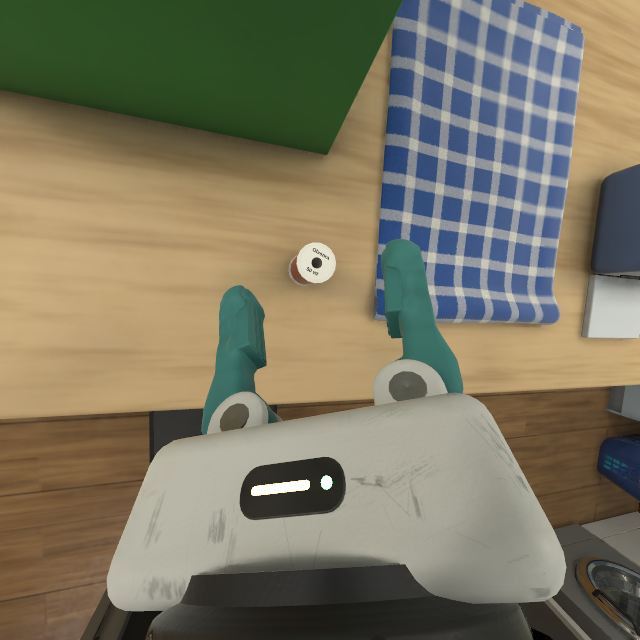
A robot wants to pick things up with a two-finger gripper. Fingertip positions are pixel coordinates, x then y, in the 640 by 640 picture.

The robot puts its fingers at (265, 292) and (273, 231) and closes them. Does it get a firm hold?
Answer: No

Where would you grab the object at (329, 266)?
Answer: [[293, 239], [322, 293]]

